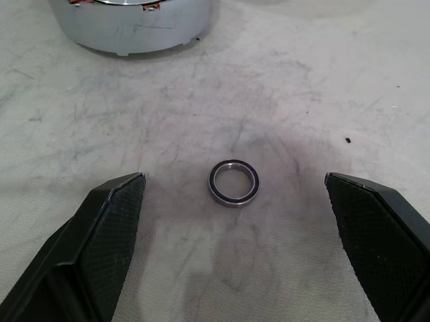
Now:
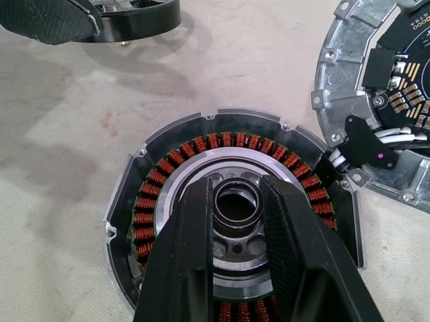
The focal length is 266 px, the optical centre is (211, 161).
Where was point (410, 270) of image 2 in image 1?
[257, 24]
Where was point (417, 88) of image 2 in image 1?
out of view
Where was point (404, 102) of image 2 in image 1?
out of view
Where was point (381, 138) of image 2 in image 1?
out of view
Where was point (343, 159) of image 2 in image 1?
out of view
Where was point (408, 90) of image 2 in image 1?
out of view
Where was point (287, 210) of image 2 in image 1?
on the gripper
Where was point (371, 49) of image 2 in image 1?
out of view
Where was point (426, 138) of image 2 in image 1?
out of view
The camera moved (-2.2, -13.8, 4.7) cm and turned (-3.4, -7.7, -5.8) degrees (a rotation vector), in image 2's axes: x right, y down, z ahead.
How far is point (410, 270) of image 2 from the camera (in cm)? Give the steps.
In image 1: (257, 24)
Lens distortion: small
Without the rotation = (257, 24) rotated by (3.4, 7.7, 5.8) degrees = (313, 5)
Disparity in y = 5 − 270 = -265 px
Pixels from centre = 5 − 161 = -156 px
Depth = (focal length × move down − pixels from centre × move ahead) / disparity = (266 × (-13.8) − (-156) × 4.7) / (-265) = (-3670.8 − (-733.2)) / (-265) = -2937.6 / (-265) = 11.1 cm
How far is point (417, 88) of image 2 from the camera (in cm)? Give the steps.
In image 1: out of view, so can't triangulate
Depth ≈ 9.0 cm
